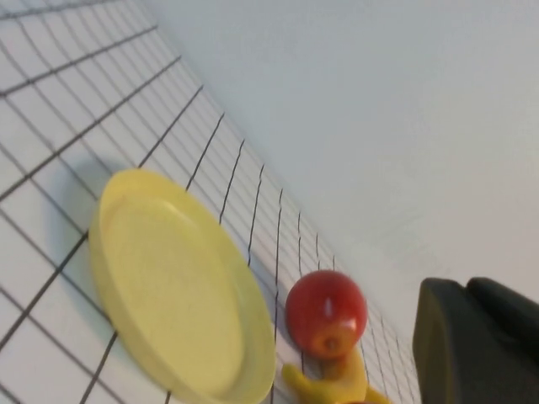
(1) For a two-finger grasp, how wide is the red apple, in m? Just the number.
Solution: 0.077
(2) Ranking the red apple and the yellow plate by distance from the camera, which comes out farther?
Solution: red apple
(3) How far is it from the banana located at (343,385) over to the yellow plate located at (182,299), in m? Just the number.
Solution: 0.181
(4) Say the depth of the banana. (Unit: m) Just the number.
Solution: 0.455
